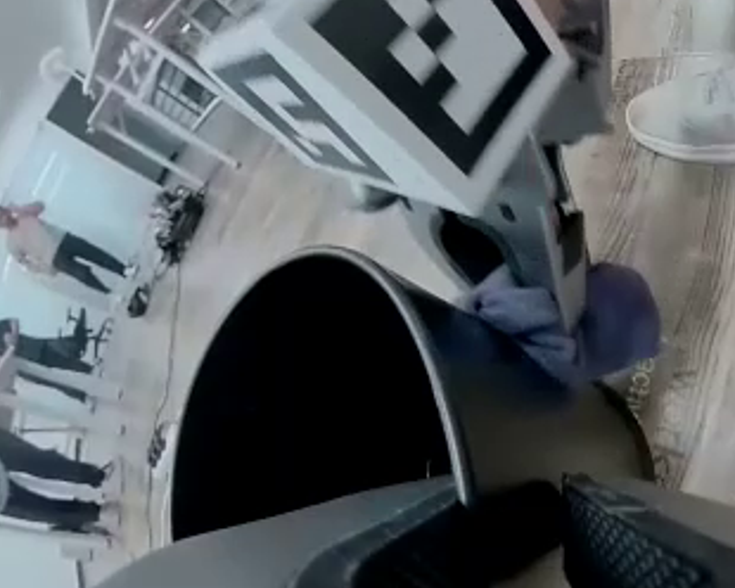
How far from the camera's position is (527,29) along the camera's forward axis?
8.1 centimetres

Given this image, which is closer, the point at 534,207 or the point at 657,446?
the point at 534,207

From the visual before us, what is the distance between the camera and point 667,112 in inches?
9.66

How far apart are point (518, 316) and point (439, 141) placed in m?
0.097

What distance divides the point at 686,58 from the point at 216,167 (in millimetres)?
2311

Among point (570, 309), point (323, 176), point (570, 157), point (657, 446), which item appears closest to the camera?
point (570, 309)

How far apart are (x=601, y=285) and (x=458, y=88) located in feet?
0.509

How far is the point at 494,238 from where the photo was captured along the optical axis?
151mm

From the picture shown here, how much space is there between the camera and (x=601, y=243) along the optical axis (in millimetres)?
302

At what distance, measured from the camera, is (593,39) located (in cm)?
12.9

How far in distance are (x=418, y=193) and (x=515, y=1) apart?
0.062m

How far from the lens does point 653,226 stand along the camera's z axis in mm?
263

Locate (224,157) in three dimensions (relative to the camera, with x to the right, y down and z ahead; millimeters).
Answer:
(-696, -617, 1727)

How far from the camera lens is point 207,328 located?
44.61 inches

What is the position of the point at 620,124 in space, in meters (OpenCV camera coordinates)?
(0.280, -0.213, 0.328)

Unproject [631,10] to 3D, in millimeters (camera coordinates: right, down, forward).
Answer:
(366, -474, 375)

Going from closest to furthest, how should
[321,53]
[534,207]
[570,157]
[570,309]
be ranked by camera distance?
[321,53] < [534,207] < [570,309] < [570,157]

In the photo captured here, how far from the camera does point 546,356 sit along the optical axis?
0.149 m

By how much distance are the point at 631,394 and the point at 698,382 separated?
58 millimetres

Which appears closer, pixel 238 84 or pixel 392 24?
pixel 392 24

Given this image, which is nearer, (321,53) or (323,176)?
(321,53)

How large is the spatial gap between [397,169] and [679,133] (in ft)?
1.125

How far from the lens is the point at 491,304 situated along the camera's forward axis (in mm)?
159
